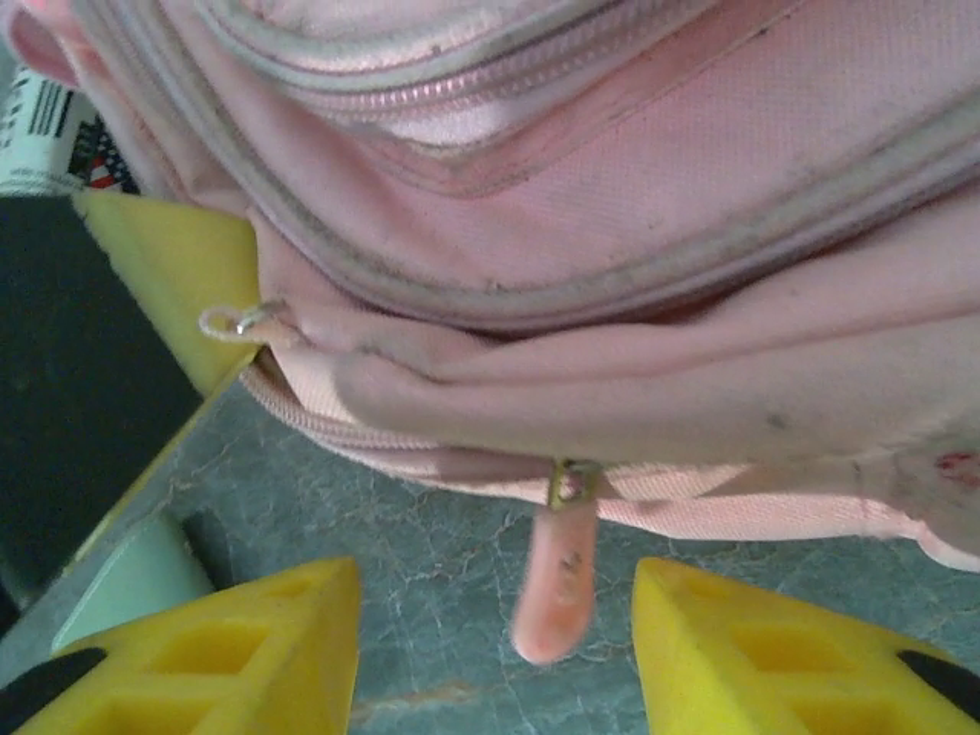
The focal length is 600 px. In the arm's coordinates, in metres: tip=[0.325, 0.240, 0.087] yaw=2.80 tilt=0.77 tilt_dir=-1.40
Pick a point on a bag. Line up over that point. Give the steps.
Bag: pixel (628, 261)
Going straight down, the gripper lands at: (614, 545)
Error right in the picture ≈ 0.025 m
Error up in the picture ≈ 0.047 m
Picture right, in the arm's axes = (cos(yaw), sin(yaw)) = (cos(2.80), sin(2.80)) = (-0.942, 0.335)
Picture up, in the arm's axes = (-sin(yaw), cos(yaw)) = (-0.335, -0.942)
Move = error right × picture right + error up × picture up = 0.025 × (-0.942, 0.335) + 0.047 × (-0.335, -0.942) = (-0.039, -0.036) m
Target = tip + move = (0.325, 0.240) + (-0.039, -0.036) = (0.286, 0.204) m
Length of the move = √((-0.039)² + (-0.036)²) = 0.053 m
Already lined up (within 0.02 m)? 0.053 ≥ 0.02, so no
